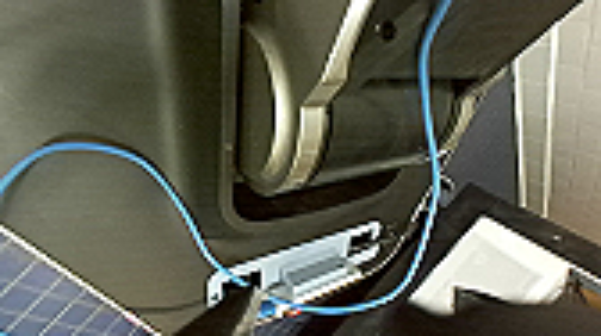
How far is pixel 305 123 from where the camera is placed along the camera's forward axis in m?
0.180

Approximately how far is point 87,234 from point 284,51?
0.181m

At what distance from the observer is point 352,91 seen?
0.177m

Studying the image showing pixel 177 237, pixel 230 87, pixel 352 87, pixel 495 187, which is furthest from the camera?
pixel 495 187

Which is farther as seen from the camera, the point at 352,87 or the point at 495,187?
the point at 495,187

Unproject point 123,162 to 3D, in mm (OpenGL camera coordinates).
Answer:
(-118, 10, -220)

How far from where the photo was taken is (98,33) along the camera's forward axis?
191 millimetres

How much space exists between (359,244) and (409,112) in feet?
0.714

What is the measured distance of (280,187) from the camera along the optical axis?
211mm

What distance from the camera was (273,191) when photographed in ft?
0.711

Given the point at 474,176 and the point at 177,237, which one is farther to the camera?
the point at 474,176

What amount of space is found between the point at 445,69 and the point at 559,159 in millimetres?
1528

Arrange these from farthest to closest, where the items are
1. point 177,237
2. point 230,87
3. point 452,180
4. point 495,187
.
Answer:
point 495,187 → point 452,180 → point 177,237 → point 230,87

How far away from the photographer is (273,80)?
179 millimetres

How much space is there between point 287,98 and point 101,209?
0.152 m

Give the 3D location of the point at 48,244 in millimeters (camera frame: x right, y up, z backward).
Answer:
(-162, -45, -209)

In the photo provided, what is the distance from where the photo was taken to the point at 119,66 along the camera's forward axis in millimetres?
202

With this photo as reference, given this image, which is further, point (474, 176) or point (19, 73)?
point (474, 176)

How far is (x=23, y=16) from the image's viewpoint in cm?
17.1

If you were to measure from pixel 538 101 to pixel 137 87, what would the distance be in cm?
139.2

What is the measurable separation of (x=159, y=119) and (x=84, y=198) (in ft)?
0.235

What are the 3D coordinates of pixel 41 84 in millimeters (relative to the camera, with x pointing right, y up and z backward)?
(-146, 53, -184)

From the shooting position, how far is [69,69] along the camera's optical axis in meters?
0.189
